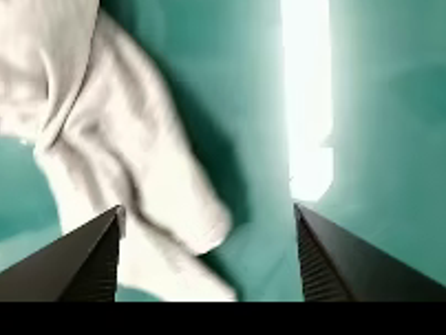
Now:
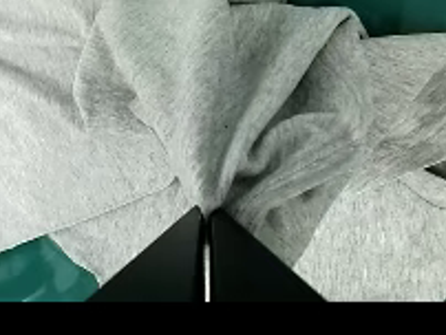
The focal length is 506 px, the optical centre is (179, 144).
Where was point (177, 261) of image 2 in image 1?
on the gripper
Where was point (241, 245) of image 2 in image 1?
on the gripper
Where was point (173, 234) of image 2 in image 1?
on the gripper
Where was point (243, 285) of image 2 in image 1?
on the gripper
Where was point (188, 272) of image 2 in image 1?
on the gripper
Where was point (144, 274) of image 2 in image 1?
on the gripper
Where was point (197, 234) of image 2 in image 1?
on the gripper
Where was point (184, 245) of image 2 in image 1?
on the gripper
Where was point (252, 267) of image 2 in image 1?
on the gripper
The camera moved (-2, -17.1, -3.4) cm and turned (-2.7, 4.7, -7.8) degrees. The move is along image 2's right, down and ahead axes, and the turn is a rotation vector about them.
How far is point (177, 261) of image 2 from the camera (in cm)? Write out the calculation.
Same point in image 1: it moves with the camera, so can't triangulate
Estimated depth ≈ 12.2 cm
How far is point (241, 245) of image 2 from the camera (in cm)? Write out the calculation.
Same point in image 1: it moves with the camera, so can't triangulate
Estimated depth ≈ 13.1 cm
